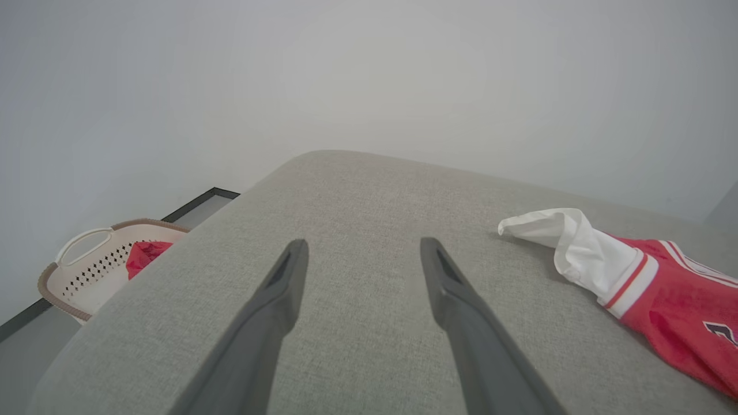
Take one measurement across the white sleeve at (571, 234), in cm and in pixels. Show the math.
Physical span ≈ 4.7 cm
Edges: (554, 261), (584, 215)
Span in pixels = √((584 - 554)² + (261 - 215)²) = 55 px
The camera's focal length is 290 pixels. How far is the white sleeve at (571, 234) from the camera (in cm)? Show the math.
Distance from the camera = focal length × physical span / span in pixels = 290 × 4.7 / 55 = 24.8 cm
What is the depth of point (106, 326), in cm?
21.7
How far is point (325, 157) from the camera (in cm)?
48.2
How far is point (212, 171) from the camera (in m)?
1.009
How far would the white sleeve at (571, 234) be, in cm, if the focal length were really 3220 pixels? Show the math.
Distance from the camera = focal length × physical span / span in pixels = 3220 × 4.7 / 55 = 275.2 cm
